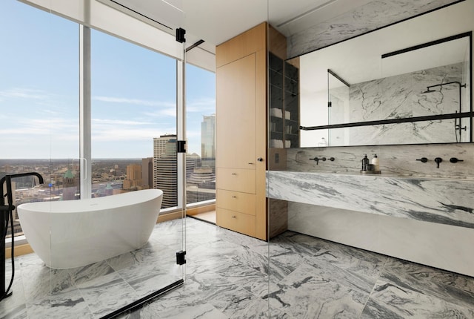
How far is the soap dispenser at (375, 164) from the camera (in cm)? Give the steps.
Opposite edges: (374, 153), (376, 172)
Physical size: about 16.8 cm
Apparent size = sqrt((376 - 374)^2 + (172 - 153)^2) = 19 px
Focal length: about 220 px
Depth = focal length * physical size / apparent size = 220 * 16.8 / 19 = 194.5 cm
